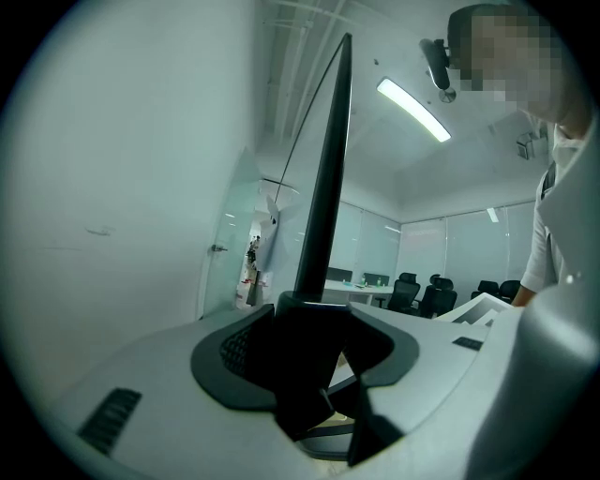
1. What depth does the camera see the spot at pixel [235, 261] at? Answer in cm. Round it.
200
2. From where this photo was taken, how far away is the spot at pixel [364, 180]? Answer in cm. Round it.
269
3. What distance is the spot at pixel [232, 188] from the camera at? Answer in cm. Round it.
154
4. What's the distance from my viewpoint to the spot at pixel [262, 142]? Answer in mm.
2255
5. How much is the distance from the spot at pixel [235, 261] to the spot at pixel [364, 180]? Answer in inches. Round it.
112
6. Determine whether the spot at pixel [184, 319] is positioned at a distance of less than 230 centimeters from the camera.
Yes
